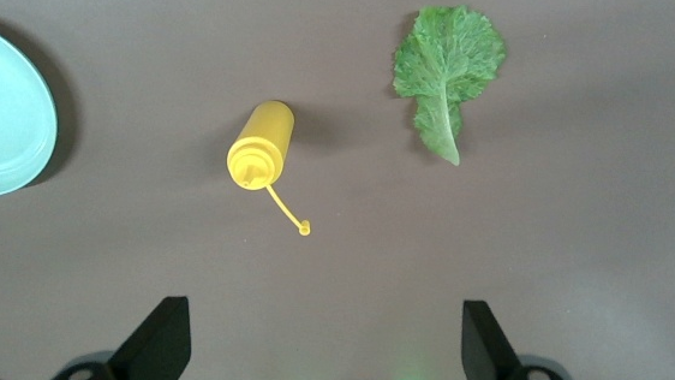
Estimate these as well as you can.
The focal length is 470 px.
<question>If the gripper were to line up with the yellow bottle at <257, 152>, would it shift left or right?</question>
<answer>left</answer>
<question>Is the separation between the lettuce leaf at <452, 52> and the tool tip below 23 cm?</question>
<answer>nope</answer>
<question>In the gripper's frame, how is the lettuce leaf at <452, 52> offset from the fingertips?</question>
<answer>11.1 cm right, then 11.5 cm up, then 34.6 cm forward</answer>
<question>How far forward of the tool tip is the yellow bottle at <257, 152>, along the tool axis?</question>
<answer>22.7 cm</answer>
